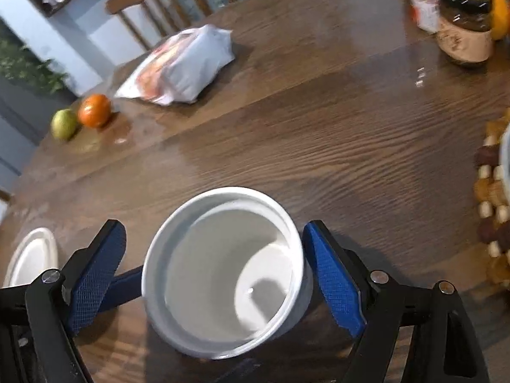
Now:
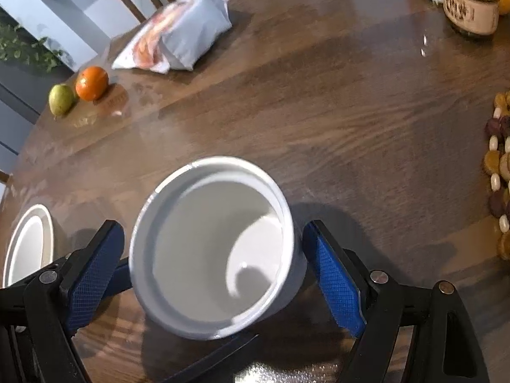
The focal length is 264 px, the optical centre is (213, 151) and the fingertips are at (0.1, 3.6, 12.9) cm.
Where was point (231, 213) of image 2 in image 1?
[239, 241]
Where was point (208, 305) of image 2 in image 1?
[218, 328]
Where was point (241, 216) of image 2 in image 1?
[250, 244]
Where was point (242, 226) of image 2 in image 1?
[250, 253]
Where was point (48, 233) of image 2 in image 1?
[50, 256]
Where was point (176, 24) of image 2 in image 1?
[179, 58]
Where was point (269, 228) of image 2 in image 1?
[277, 254]
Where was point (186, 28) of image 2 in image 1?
[189, 63]
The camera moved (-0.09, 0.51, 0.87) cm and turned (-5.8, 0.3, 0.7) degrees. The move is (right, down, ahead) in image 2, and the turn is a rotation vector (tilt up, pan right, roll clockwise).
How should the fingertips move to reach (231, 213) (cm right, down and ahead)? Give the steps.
In image 1: (239, 241)
Lens distortion: small
Without the rotation = (239, 241) rotated by (5.8, -0.3, -0.7) degrees = (238, 212)
Disparity in x = 238 − 231 = 7 px, too small to triangulate
Depth ≈ 13.9 cm
Right of the camera = (x − centre x) × depth / focal length = (231 − 213) × 13.9 / 264 = 0.9 cm
Down from the camera = (y − centre y) × depth / focal length = (213 − 151) × 13.9 / 264 = 3.3 cm
From the fingertips = (right, down, depth) − fingertips = (0.9, 3.3, 13.9) − (0.1, 3.6, 12.9) = (0.8, -0.3, 1.0) cm
Would the fingertips close on that exact spot? maybe
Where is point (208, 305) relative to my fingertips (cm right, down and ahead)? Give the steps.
In image 1: (218, 328)
Lens distortion: too large to triangulate
Depth ≈ 12.1 cm
Right of the camera ≈ -0.3 cm
Down from the camera ≈ 8.1 cm
From the fingertips = (right, down, depth) − fingertips = (-0.3, 8.1, 12.1) − (0.1, 3.6, 12.9) = (-0.4, 4.5, -0.8) cm
Would the fingertips close on that exact spot? no
